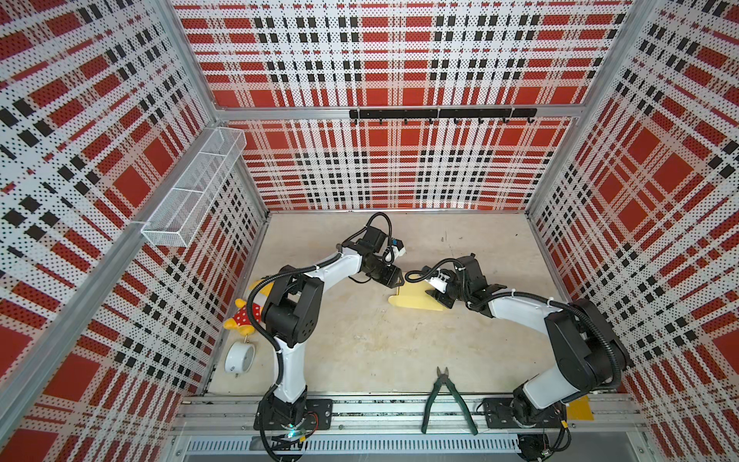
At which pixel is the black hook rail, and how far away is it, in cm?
(355, 115), 89.5 cm
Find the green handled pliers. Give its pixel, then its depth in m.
(442, 378), 0.803 m
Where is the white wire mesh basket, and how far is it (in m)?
(198, 185), 0.781 m
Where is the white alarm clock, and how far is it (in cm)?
(240, 357), 77.8 cm
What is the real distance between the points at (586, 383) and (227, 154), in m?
0.98
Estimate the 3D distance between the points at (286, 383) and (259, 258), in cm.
60.7
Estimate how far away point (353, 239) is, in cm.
80.5
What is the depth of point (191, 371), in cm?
81.3
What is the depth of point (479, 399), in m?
0.78
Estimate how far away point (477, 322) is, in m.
0.91
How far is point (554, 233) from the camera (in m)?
1.11
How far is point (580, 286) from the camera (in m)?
0.97
